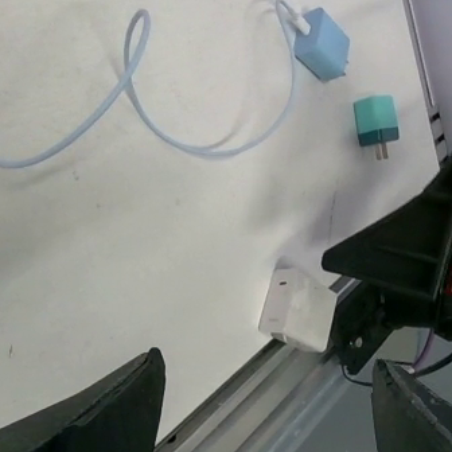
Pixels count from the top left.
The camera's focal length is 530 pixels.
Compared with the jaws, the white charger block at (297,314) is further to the right in the image.
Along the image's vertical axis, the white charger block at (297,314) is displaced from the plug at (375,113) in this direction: down.
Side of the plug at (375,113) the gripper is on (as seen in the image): left
